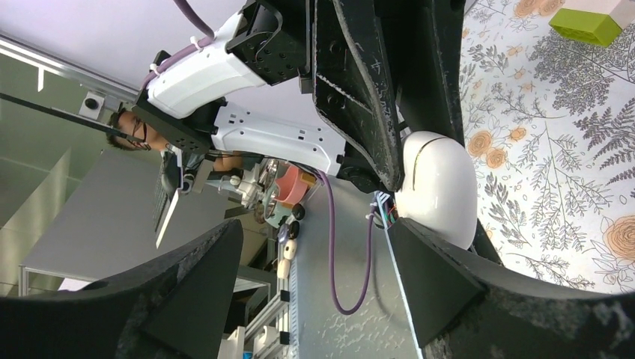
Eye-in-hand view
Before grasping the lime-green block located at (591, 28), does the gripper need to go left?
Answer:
no
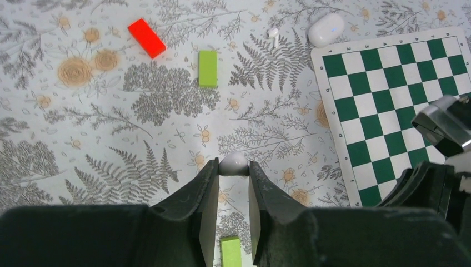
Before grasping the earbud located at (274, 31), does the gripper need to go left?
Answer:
no
